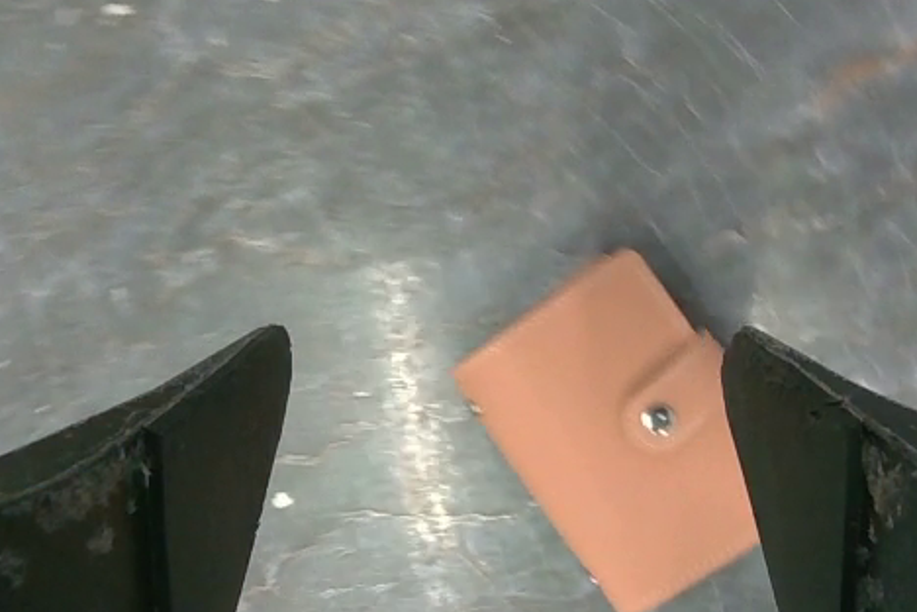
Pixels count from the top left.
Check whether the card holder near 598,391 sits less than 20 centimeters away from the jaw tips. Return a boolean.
true
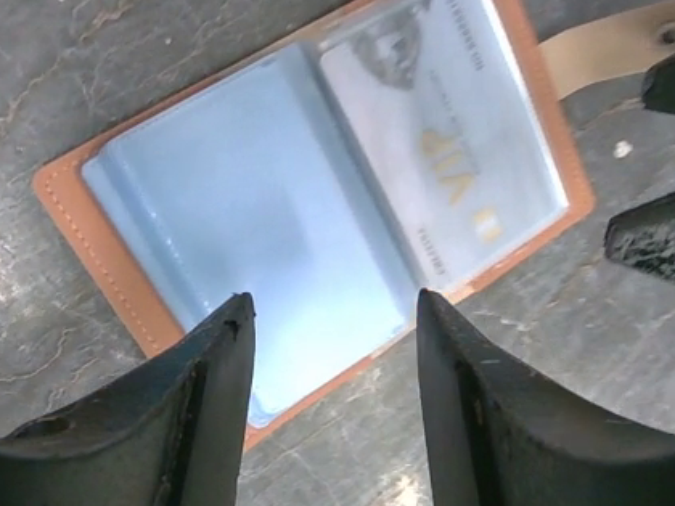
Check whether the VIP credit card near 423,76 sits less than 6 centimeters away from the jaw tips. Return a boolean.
false
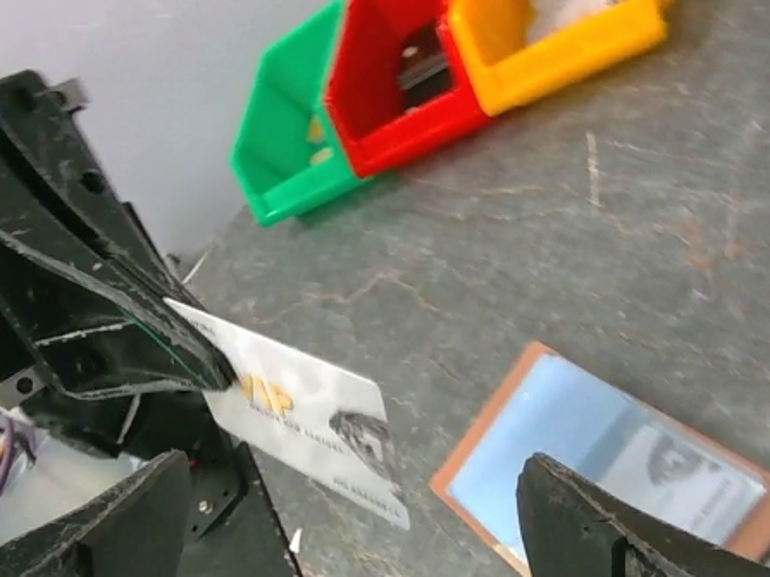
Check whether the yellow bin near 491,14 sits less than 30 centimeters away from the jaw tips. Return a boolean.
false
